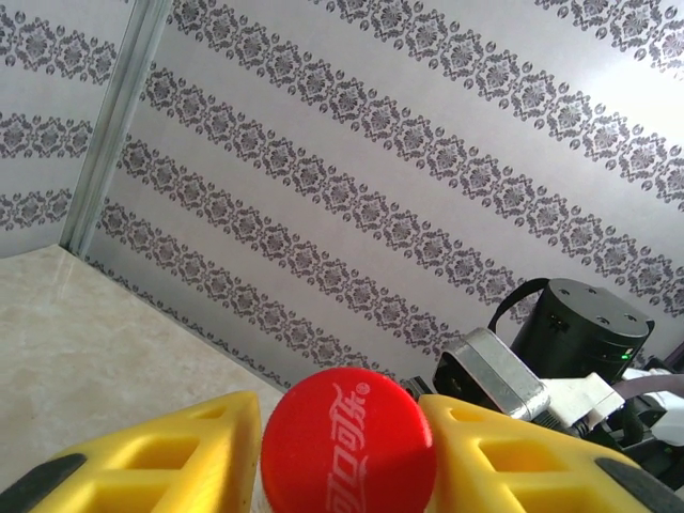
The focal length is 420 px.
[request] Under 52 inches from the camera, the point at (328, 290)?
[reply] yep
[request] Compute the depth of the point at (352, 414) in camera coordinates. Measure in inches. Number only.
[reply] 2.9
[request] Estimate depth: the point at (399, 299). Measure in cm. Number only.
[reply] 72.4
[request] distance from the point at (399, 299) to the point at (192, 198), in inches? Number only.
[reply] 16.2
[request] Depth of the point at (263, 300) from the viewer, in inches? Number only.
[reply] 30.7
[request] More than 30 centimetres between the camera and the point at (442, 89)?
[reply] yep
